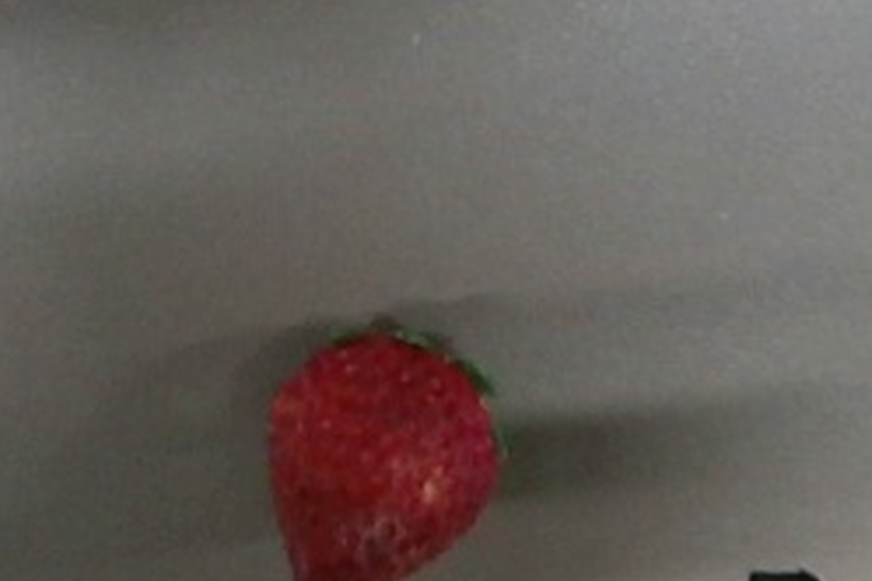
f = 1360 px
Tell me how wide the strawberry seen at (379, 432) is. Tell me briefly.
=> Maybe 0.030m.
From where this photo was taken, how far away is the strawberry seen at (379, 432)? Tell me briefly.
=> 0.173m, roughly.
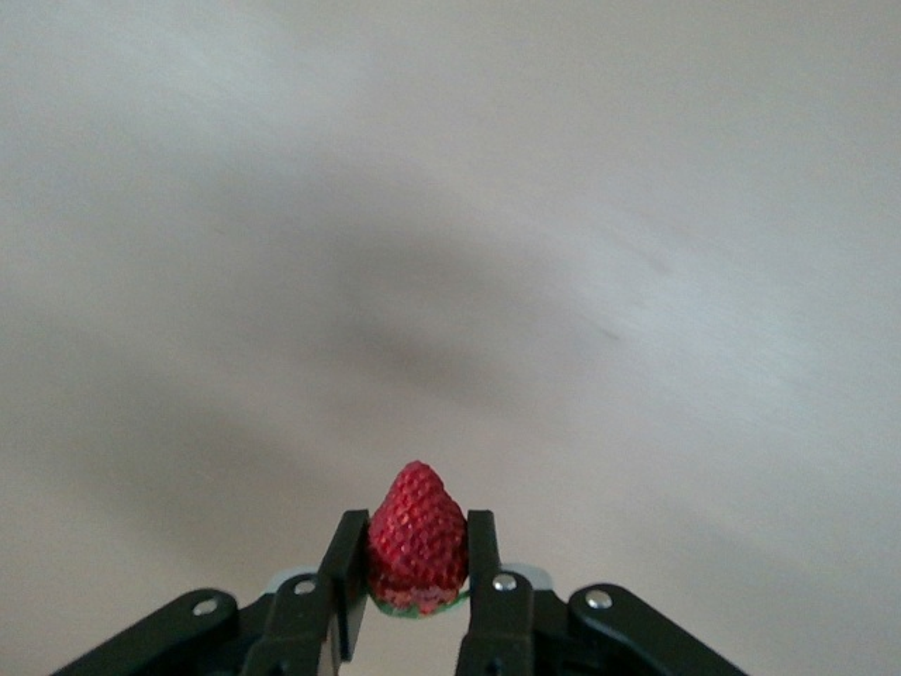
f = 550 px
Tell me how wide the small red strawberry seen at (417, 552) is. Tell me briefly.
=> Maybe 0.025m.
From where this photo was taken, how far away is the small red strawberry seen at (417, 552)? Tell me briefly.
=> 0.136m, roughly.
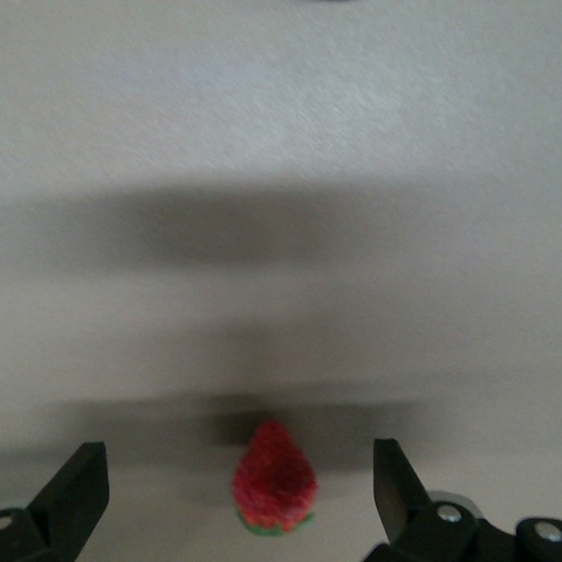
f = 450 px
From where this photo was taken, how far away is the small red strawberry seen at (274, 485)? Tell me briefly.
=> 0.157m, roughly.
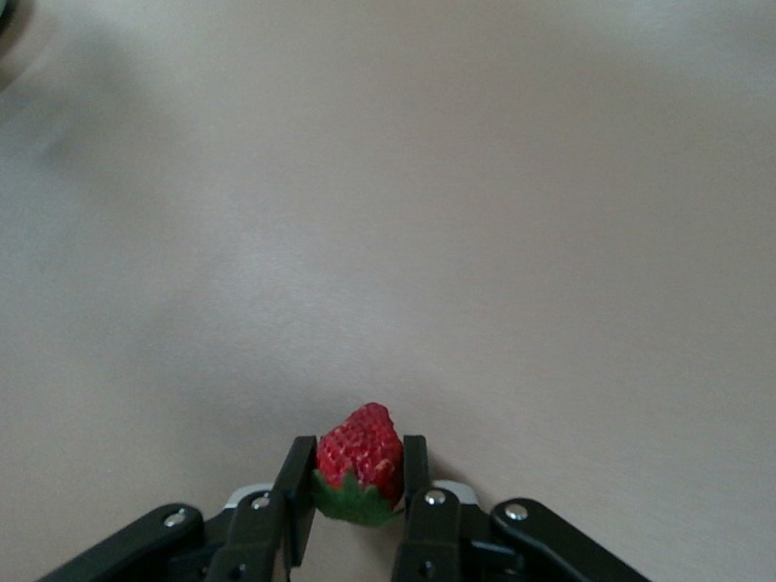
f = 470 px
From where this photo was taken, how far away is the strawberry seen at (359, 481)? Tell me briefly.
=> 0.136m, roughly.
